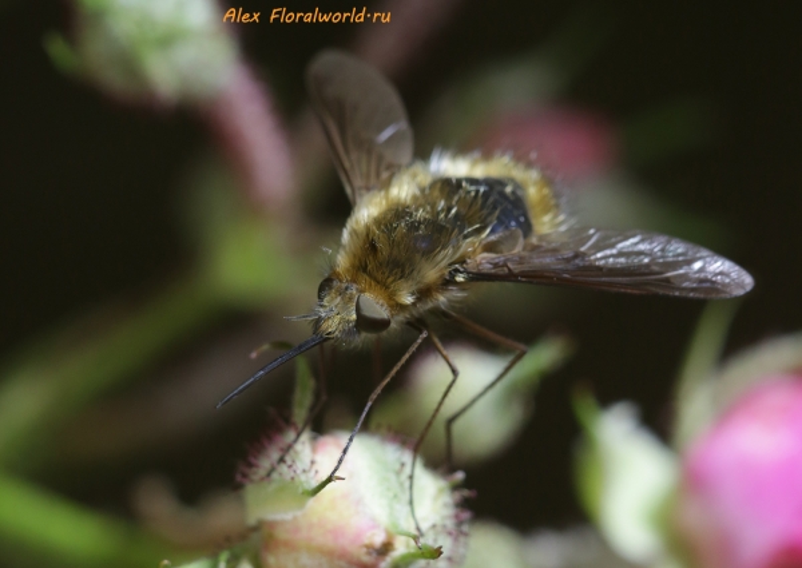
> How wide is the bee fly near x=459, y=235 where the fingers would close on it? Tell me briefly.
The width across the bee fly near x=459, y=235 works out to 13 millimetres.
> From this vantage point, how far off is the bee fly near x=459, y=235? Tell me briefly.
From the viewpoint of this photo, the bee fly near x=459, y=235 is 56 millimetres away.
